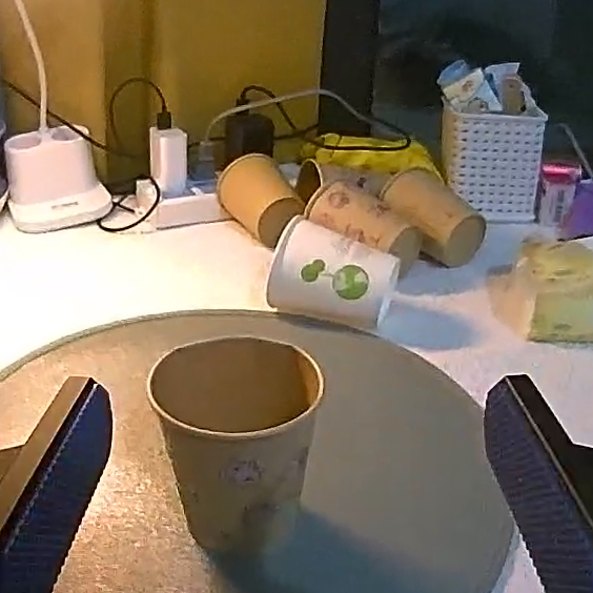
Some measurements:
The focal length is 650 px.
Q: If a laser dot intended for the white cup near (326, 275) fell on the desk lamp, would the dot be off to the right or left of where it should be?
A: left
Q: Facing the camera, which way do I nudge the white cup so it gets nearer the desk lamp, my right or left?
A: right
